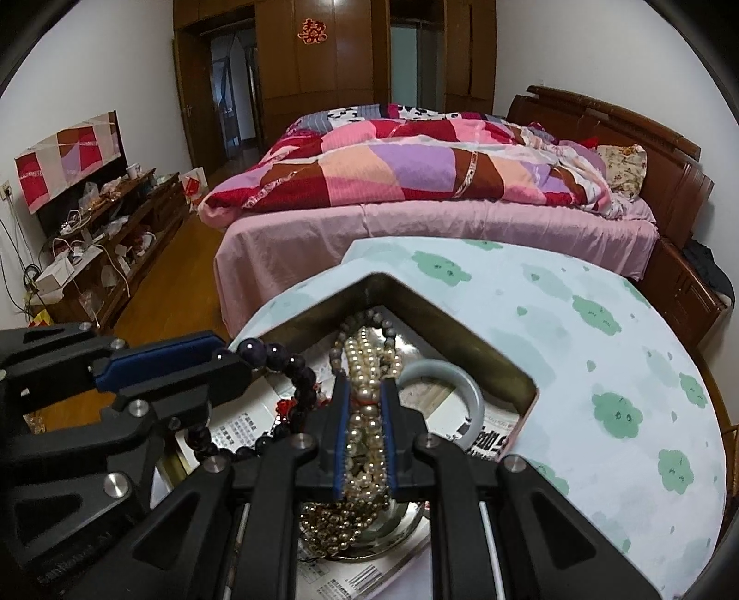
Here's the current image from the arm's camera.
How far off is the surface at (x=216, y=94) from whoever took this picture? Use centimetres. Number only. 261.0
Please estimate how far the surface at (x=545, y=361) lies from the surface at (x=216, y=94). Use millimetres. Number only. 4438
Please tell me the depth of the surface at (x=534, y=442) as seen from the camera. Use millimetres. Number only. 162
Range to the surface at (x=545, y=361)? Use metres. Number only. 0.208
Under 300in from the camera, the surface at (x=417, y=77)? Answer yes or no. Yes
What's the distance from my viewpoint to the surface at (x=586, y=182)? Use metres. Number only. 0.821
